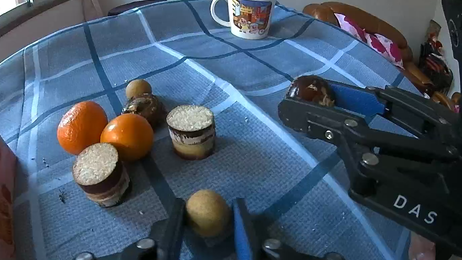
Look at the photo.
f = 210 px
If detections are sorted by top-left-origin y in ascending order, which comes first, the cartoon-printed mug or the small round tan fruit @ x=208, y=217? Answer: The cartoon-printed mug
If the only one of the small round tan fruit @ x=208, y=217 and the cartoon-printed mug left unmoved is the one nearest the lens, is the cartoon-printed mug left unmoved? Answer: No
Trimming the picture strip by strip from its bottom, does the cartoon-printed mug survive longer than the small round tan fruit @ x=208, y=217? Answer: Yes
